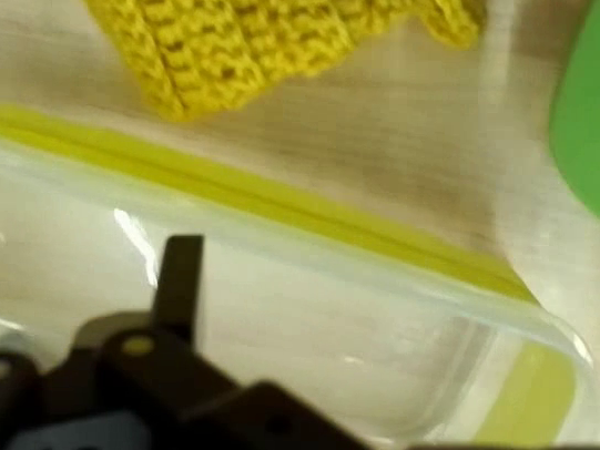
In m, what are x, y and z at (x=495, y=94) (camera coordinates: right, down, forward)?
(0.068, -0.046, 0.285)

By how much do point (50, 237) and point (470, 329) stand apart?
167mm

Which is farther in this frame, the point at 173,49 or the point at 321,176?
the point at 321,176

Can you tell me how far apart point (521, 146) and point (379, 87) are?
5.6 cm

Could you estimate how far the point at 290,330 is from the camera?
326 millimetres

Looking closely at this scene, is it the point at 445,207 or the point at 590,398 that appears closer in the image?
the point at 590,398

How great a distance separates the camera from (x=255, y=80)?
0.243 metres

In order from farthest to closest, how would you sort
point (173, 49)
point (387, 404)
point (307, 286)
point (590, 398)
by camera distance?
point (387, 404) > point (307, 286) > point (590, 398) > point (173, 49)

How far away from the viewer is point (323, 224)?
26.2cm

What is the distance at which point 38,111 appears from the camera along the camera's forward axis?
0.899 ft

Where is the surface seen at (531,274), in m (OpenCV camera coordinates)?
(0.089, 0.019, 0.315)

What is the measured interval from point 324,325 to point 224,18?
0.454ft

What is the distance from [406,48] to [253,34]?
6.5cm

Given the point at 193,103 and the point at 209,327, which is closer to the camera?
the point at 193,103

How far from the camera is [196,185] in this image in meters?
0.254

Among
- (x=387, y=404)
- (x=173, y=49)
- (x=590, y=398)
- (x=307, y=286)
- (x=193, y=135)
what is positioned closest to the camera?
(x=173, y=49)

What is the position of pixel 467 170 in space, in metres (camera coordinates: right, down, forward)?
(0.061, -0.020, 0.297)

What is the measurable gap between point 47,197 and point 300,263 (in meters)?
0.115

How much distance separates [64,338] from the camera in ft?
1.082

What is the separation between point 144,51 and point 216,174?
50 millimetres

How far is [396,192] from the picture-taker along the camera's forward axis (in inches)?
11.83

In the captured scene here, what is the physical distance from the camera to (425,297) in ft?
0.817

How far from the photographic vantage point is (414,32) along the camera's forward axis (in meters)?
0.276
